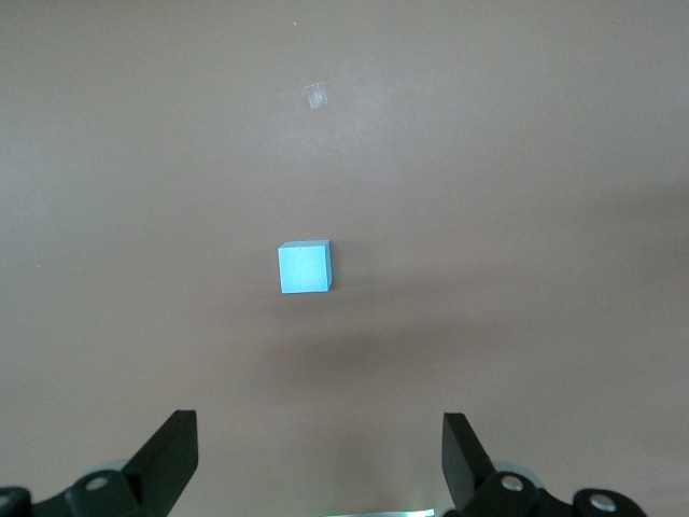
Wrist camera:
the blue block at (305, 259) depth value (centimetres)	54.4
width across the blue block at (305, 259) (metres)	0.068
